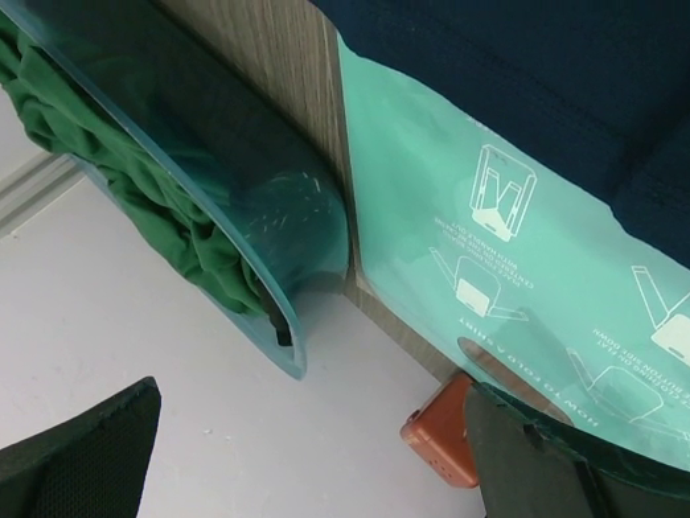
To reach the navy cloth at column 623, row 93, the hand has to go right.
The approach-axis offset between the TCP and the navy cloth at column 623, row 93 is 4.4 centimeters.
